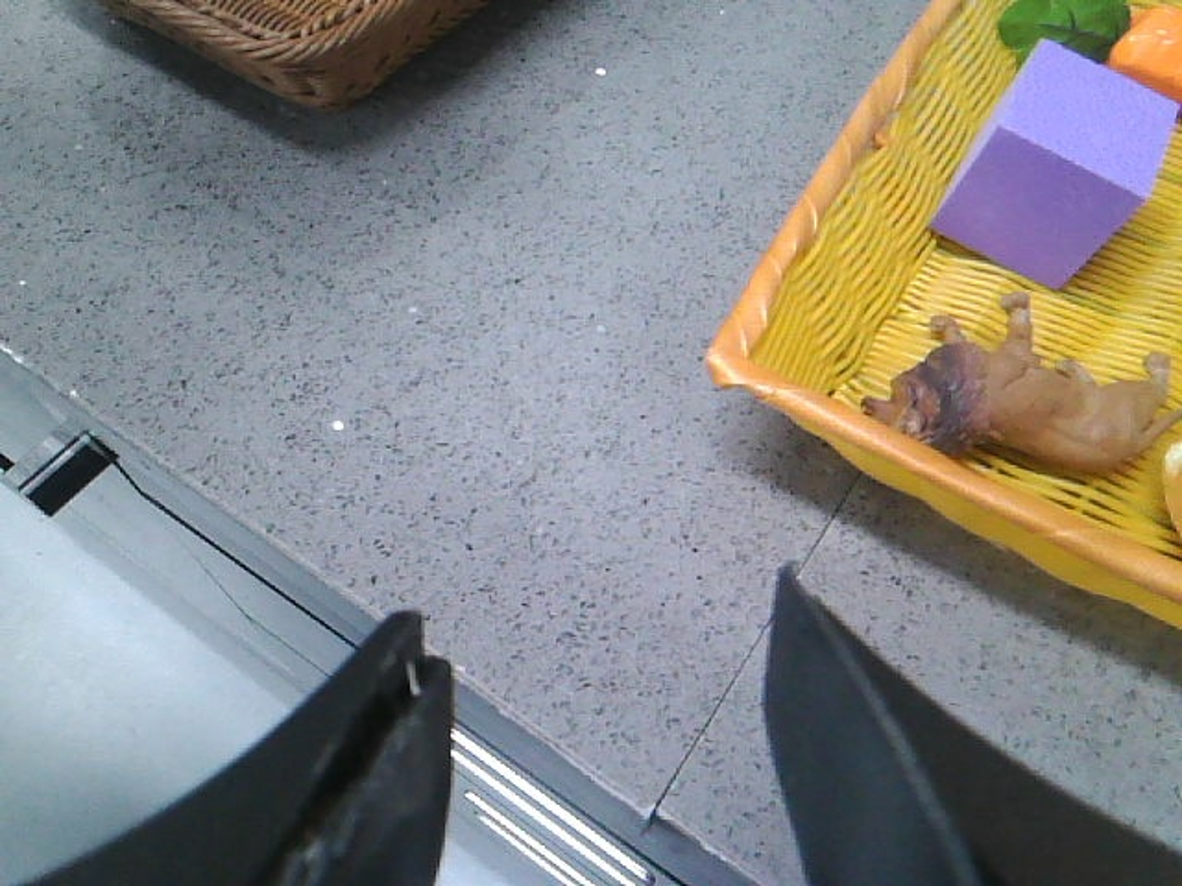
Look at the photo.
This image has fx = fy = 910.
If this photo were rotated 90 degrees counterclockwise, would the purple block at (1068,152) end up nearer the top or bottom? Answer in JSON.
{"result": "top"}
Moving the purple block at (1068,152) away from the photo's centre by pulling: which side is the puller on, right or left? Answer in JSON.
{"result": "right"}
